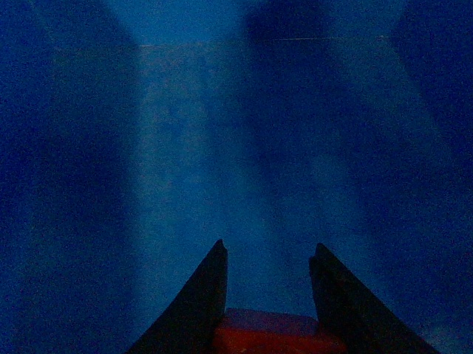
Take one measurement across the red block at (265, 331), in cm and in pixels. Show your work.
Physical size ~ 2.9 cm
Opposite edges: (215, 331), (324, 331)
Size in pixels = 324 - 215 = 109 px
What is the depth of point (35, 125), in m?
0.222
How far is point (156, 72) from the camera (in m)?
0.264
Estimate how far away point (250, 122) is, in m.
0.241
